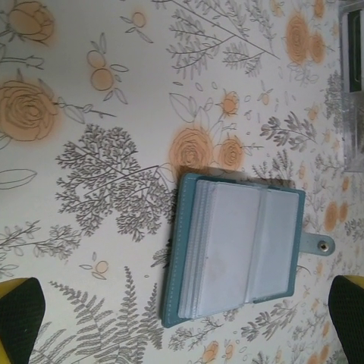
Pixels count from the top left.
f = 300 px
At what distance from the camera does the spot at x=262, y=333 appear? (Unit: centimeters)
29.2 centimeters

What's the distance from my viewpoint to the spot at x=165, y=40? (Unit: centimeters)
17.8 centimeters

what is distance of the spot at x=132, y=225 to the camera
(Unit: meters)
0.176 meters

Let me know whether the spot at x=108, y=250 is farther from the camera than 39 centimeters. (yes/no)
No

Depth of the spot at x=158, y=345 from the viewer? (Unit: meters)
0.200 meters

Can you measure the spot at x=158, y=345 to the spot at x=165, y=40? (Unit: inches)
7.8 inches

